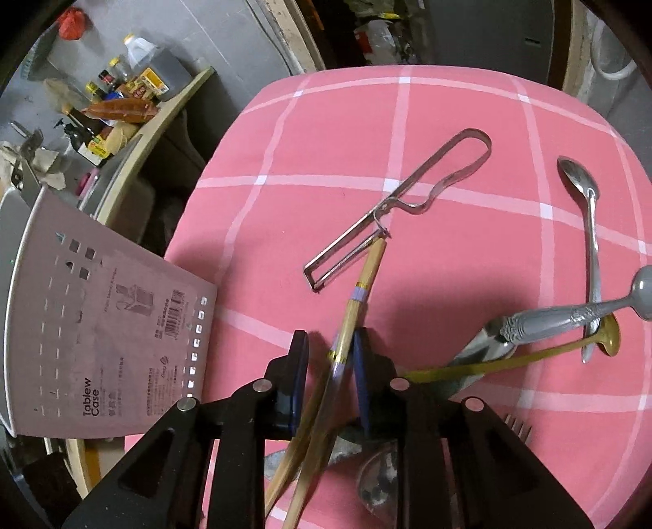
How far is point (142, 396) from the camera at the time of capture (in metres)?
0.086

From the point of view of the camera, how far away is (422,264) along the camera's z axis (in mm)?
118

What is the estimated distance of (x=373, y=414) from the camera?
7.0cm

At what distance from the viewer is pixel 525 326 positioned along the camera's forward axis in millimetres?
87

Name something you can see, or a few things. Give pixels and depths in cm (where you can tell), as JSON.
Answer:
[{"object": "bamboo chopsticks", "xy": [359, 293], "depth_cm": 12.2}, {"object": "desk", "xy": [326, 134], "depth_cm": 16.2}, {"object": "metal peeler", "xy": [408, 195], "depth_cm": 13.0}, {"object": "steel spoon", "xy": [591, 200]}]

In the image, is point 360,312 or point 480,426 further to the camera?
point 360,312

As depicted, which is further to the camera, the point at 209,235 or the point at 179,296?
the point at 209,235

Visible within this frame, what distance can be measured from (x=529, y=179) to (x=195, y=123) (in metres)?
0.846

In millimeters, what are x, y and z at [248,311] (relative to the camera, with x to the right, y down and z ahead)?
(-47, 21, 143)

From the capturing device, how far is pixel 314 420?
0.346ft

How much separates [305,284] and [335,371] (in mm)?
50

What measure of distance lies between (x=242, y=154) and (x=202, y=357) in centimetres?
16.7

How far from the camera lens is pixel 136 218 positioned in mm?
458

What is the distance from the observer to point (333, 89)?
0.173 m

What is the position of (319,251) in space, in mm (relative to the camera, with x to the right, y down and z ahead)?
(-5, -13, 139)

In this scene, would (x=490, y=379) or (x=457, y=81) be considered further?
(x=457, y=81)

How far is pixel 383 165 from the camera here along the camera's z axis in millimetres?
140

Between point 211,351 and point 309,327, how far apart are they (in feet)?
0.226
